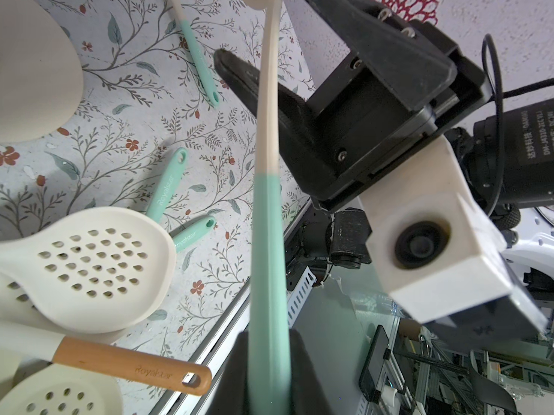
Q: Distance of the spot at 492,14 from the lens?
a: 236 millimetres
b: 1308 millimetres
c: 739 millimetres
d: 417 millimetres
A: d
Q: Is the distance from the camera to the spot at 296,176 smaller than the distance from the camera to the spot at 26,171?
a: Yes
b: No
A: a
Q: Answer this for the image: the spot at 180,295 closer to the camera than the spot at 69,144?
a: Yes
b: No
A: b
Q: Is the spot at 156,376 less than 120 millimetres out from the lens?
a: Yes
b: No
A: b
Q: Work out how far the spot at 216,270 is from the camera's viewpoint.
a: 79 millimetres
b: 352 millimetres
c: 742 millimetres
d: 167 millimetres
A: b
